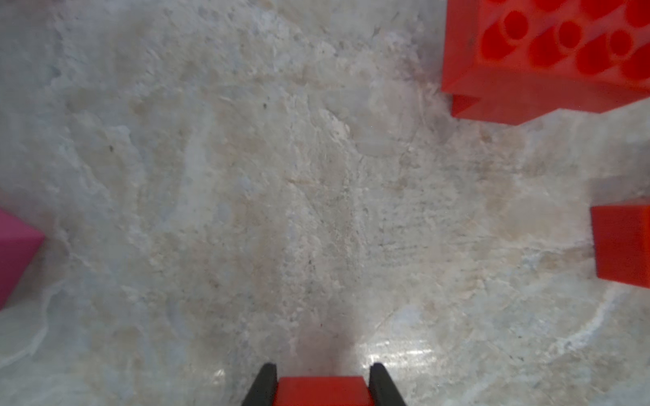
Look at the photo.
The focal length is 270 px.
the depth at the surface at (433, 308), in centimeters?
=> ~11.5 cm
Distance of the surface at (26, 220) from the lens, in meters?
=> ~0.098 m
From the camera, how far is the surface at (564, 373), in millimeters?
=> ~121 mm
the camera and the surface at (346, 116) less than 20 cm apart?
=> yes
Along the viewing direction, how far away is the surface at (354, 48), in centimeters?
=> ~11.5 cm
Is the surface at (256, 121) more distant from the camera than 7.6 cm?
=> yes
